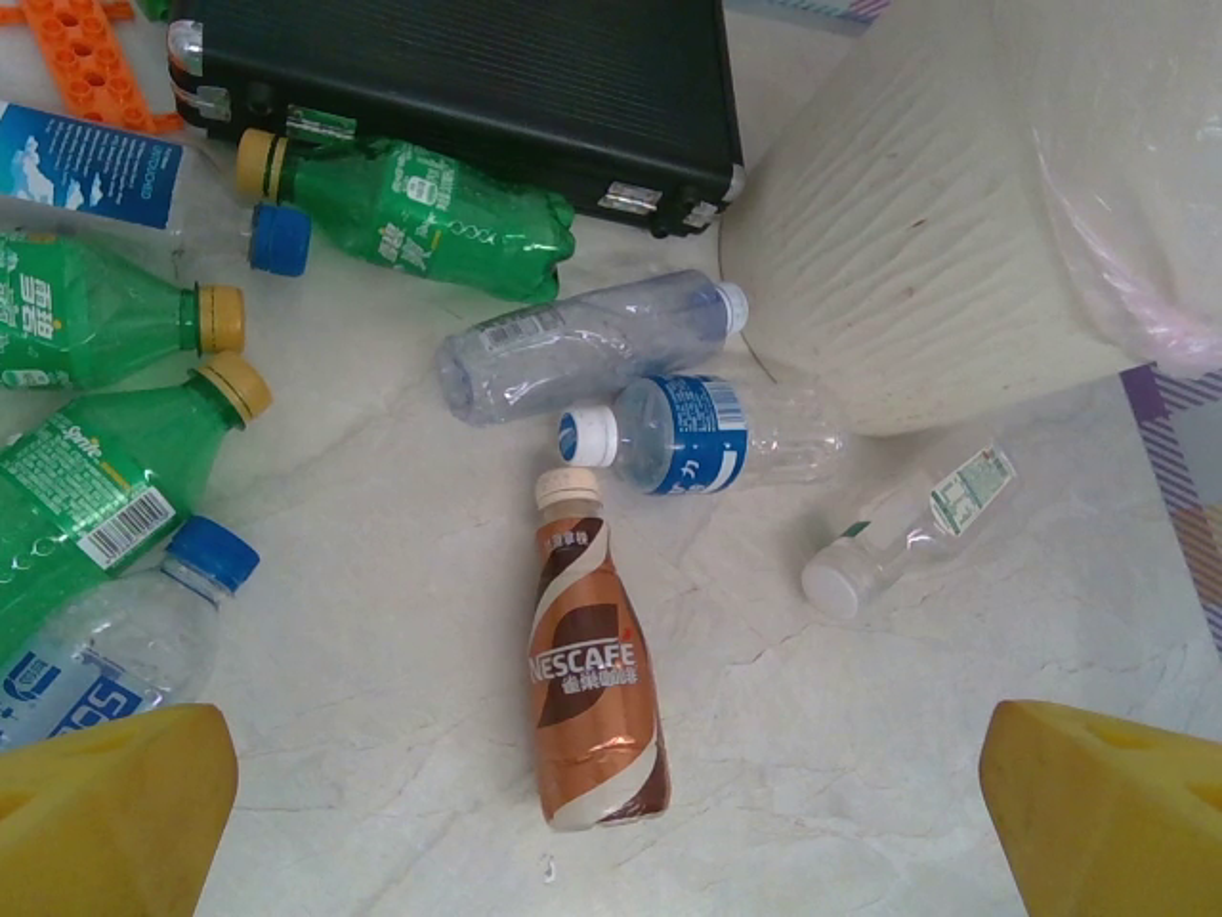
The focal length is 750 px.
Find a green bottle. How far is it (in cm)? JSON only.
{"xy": [405, 209], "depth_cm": 34.7}
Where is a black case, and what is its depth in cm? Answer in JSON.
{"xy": [592, 100], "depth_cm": 40.1}
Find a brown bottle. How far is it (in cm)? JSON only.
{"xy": [600, 749], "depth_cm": 31.4}
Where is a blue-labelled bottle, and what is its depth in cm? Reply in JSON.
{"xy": [676, 434], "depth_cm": 37.0}
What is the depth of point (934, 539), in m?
0.427
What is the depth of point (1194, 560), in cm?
67.9
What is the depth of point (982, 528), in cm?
52.6
